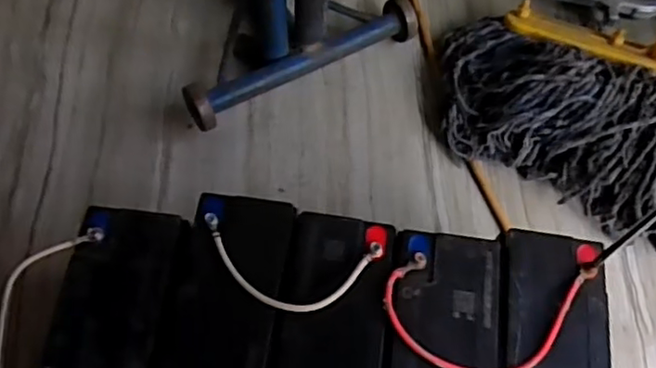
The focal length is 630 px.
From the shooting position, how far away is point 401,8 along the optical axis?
717 mm

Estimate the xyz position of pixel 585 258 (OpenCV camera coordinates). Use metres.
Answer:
(0.188, 0.054, 0.459)

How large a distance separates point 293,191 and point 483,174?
0.668 ft

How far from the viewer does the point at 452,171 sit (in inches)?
26.63

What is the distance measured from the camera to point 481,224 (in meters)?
0.65

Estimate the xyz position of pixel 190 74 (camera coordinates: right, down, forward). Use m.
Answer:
(-0.161, -0.128, 0.737)

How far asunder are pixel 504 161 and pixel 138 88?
0.42 m

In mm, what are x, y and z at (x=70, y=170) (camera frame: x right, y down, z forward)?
(-275, -15, 666)

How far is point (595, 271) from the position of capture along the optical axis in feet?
1.48

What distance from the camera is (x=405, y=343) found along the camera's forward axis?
1.388 ft

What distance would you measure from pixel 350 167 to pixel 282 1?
18.5 cm

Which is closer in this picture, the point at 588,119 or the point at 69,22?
the point at 588,119

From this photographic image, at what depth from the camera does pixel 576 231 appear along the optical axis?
64.5cm

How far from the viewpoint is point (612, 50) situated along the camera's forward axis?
67.0 cm

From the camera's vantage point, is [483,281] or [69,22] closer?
[483,281]

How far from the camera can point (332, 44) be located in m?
0.70

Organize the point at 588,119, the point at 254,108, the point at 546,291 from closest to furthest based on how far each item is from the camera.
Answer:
the point at 546,291 → the point at 588,119 → the point at 254,108

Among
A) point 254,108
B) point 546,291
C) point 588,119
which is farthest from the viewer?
point 254,108

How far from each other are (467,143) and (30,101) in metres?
0.49

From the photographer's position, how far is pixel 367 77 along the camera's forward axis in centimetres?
73.5

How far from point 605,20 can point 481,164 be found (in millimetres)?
248

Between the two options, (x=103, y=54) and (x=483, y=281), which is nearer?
(x=483, y=281)

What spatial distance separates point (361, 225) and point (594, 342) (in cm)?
18.1
